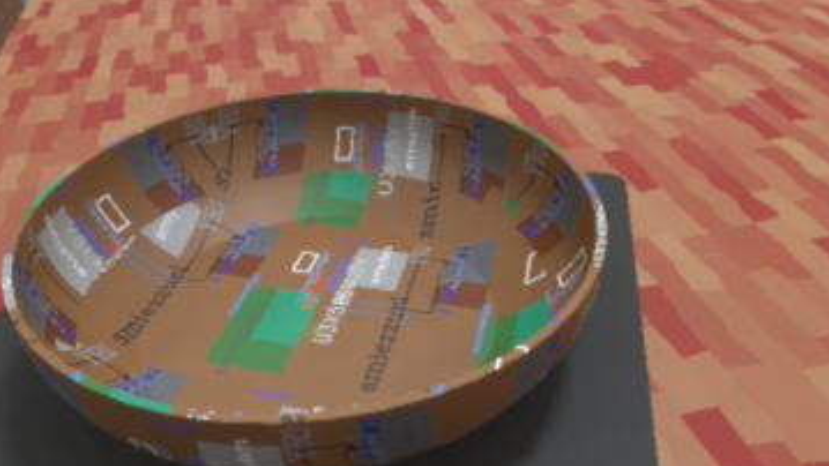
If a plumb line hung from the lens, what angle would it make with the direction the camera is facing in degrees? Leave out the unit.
56

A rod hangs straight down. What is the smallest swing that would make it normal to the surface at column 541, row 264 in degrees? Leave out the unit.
46

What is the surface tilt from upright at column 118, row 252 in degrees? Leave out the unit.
46

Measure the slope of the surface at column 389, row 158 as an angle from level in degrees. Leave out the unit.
54

